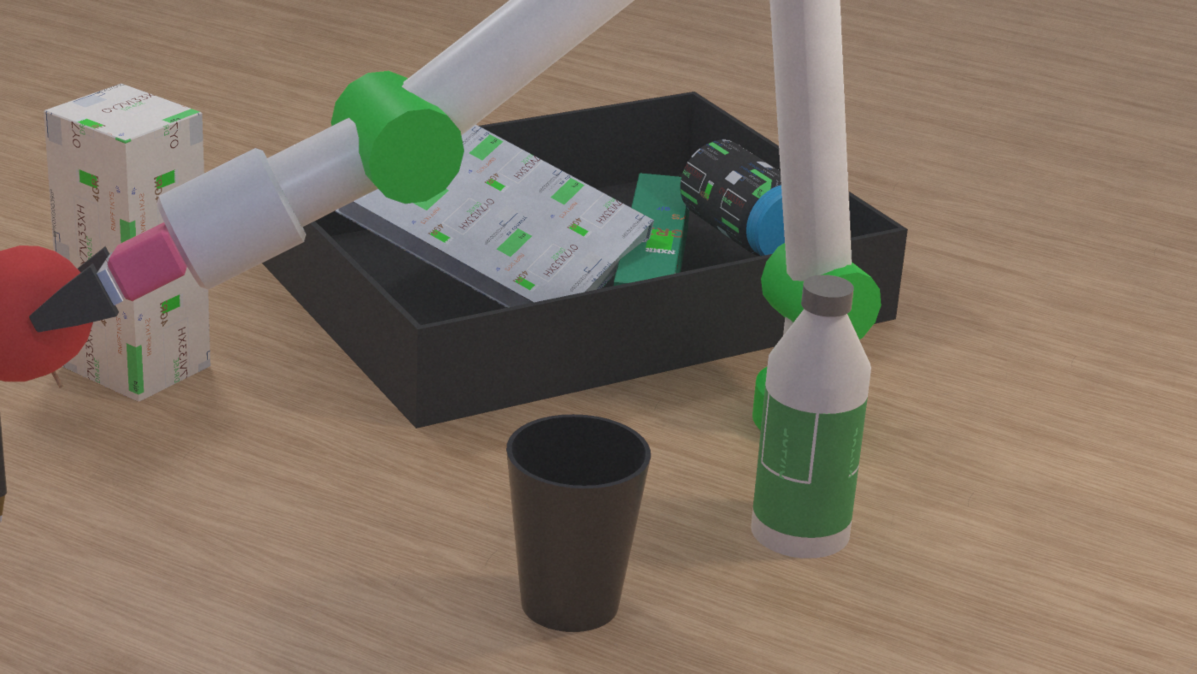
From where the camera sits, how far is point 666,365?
1531 mm

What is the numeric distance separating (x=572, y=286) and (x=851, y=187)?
0.402 m

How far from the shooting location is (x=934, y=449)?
145.6 centimetres

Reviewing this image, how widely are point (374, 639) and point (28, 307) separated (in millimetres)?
271

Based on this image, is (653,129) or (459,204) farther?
(653,129)

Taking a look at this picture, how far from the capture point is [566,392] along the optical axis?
1.496 metres

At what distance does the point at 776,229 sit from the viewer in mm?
1588

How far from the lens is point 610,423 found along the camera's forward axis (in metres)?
1.254

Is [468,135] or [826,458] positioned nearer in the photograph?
[826,458]

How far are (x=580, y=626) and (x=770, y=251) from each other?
0.441m

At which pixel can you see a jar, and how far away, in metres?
(736, 195), 1.599 metres

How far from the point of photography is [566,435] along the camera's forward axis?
49.62 inches

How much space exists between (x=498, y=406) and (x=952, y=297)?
401 millimetres

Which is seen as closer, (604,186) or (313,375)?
(313,375)

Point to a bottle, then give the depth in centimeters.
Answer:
[812,427], 128.6 centimeters

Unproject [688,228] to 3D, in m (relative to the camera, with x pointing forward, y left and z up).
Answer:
(1.745, -0.073, 0.088)

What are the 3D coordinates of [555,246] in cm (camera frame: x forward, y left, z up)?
(155.9, 3.1, 6.5)

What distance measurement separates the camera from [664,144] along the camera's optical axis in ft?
5.979

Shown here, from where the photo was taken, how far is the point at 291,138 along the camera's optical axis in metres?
1.874
